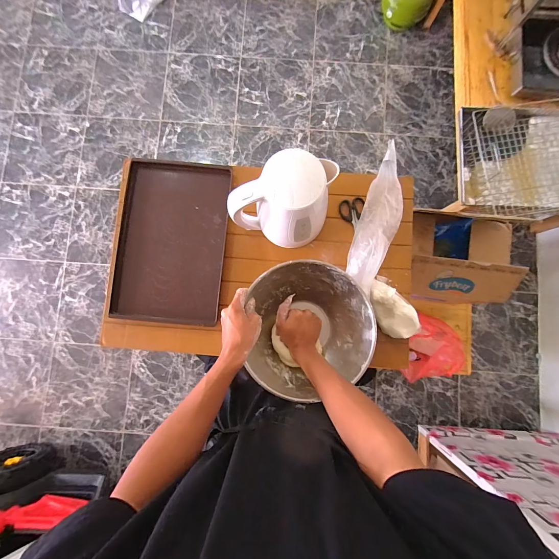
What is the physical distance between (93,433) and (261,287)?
1.337 meters

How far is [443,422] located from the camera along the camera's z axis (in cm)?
131.7

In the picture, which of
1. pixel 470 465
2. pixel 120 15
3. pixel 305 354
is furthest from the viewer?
pixel 120 15

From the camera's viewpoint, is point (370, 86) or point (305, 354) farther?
point (370, 86)

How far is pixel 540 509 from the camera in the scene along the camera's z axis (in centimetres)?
73.1

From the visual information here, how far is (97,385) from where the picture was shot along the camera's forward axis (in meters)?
1.365

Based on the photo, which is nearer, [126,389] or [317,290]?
[317,290]

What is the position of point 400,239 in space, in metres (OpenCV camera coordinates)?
(0.273, -0.089, 0.645)

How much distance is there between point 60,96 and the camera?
4.842ft

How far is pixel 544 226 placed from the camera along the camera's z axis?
1336mm

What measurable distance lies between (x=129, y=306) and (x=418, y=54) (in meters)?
1.761

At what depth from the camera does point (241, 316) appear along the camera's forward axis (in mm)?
515

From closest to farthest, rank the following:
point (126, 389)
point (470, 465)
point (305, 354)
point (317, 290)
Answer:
point (305, 354), point (317, 290), point (470, 465), point (126, 389)

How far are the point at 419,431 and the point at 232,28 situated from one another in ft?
7.013

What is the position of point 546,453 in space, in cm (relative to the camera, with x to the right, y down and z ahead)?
(97.5, 63.6, 104.2)

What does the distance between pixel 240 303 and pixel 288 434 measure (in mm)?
232

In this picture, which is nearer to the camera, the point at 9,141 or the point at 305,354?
the point at 305,354

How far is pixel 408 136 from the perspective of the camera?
143.7cm

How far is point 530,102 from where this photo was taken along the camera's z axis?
1064 millimetres

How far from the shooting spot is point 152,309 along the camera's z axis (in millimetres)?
626

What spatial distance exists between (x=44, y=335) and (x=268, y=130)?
150.5 centimetres

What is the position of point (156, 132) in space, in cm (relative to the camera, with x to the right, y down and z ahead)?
(-63.4, -75.8, 147.3)

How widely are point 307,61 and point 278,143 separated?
1.500 feet
